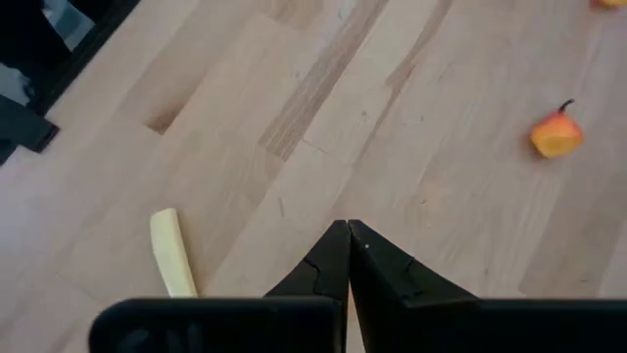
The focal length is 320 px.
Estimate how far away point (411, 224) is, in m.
0.23
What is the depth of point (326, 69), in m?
0.26
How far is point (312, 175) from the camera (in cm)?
24.0
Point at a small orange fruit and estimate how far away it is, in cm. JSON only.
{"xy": [555, 133], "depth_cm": 22.2}
